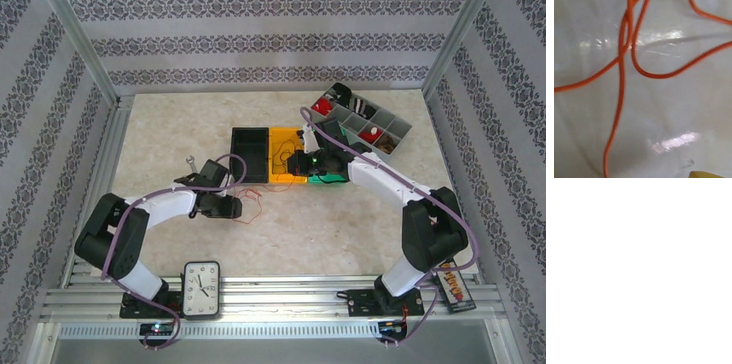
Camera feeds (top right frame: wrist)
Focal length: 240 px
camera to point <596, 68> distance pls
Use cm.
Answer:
9.4 cm
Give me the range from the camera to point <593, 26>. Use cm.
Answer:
9.1 cm
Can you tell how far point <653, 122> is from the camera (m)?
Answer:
0.108 m
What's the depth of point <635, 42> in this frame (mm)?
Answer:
99 mm
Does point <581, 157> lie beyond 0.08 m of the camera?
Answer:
yes
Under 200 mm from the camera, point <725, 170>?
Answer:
yes
